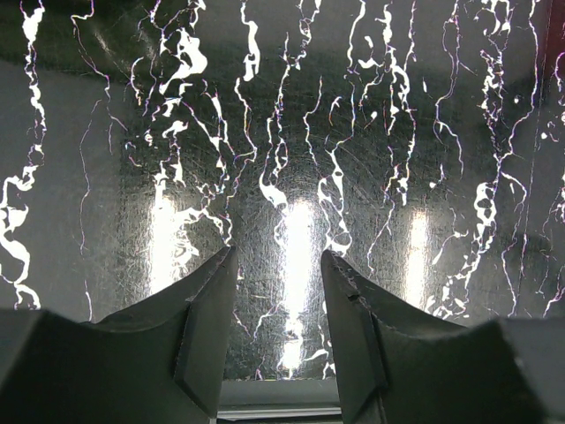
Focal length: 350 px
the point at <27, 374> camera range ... 0.035 m
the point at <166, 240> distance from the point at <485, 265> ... 0.317 m
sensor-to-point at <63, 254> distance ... 0.289 m
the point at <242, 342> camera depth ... 0.318 m
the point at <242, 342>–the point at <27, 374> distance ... 0.300 m
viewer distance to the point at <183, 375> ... 0.075 m
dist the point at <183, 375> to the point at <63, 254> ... 0.270 m
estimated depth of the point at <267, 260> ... 0.317 m
